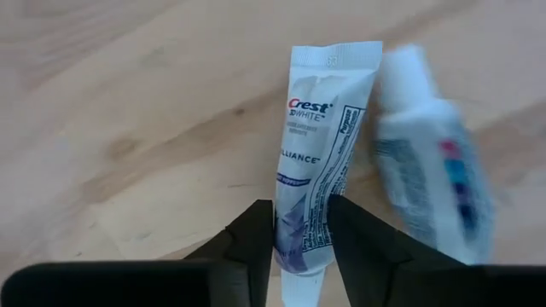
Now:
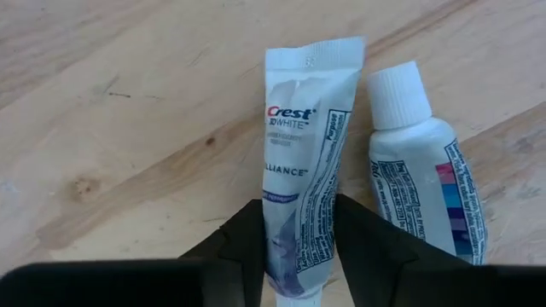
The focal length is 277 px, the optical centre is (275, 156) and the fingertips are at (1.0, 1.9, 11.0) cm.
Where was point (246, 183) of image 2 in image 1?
[269, 152]
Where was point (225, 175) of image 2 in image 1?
[251, 144]
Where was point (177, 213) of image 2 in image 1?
[206, 177]
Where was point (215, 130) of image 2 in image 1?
[245, 101]
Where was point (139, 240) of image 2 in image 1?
[171, 200]
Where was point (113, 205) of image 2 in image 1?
[147, 165]
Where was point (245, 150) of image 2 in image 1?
[271, 122]
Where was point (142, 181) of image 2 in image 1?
[175, 145]
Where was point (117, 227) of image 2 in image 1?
[150, 185]
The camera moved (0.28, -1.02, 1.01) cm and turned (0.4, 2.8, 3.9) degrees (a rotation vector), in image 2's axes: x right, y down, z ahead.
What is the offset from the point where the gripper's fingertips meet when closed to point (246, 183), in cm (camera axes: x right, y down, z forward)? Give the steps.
Same point in image 1: (269, 152)
Lens distortion: small
Corrected for the turn = (269, 152) rotated by (-0.4, -2.8, -3.9) degrees = (255, 155)
Parallax in y = 155 - 183 = -28 px
Pixels from centre = 155 - 156 = -1 px
Depth = (focal length * move down - pixels from centre * move ahead) / parallax = (277 * (-1.02) - (-1) * 1.01) / (-28) = (-282.54 - (-1.01)) / (-28) = -281.53 / (-28) = 10.1 cm
Right of the camera = (x - centre x) * depth / focal length = (246 - 275) * 10.1 / 277 = -1.1 cm
Down from the camera = (y - centre y) * depth / focal length = (183 - 156) * 10.1 / 277 = 1.0 cm
From the fingertips = (right, down, depth) - fingertips = (-1.1, 1.0, 10.1) - (1.0, 1.9, 11.0) = (-2.1, -0.9, -0.9) cm
Between the fingers? maybe
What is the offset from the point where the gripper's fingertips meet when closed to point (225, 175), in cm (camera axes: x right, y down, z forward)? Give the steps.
Same point in image 1: (251, 144)
Lens distortion: small
Corrected for the turn = (251, 144) rotated by (-0.4, -2.8, -3.9) degrees = (237, 148)
Parallax in y = 148 - 175 = -27 px
Pixels from centre = 148 - 156 = -8 px
Depth = (focal length * move down - pixels from centre * move ahead) / parallax = (277 * (-1.02) - (-8) * 1.01) / (-27) = (-282.54 - (-8.08)) / (-27) = -274.46 / (-27) = 10.2 cm
Right of the camera = (x - centre x) * depth / focal length = (225 - 275) * 10.2 / 277 = -1.8 cm
Down from the camera = (y - centre y) * depth / focal length = (175 - 156) * 10.2 / 277 = 0.7 cm
From the fingertips = (right, down, depth) - fingertips = (-1.8, 0.7, 10.2) - (1.0, 1.9, 11.0) = (-2.8, -1.2, -0.8) cm
Between the fingers? maybe
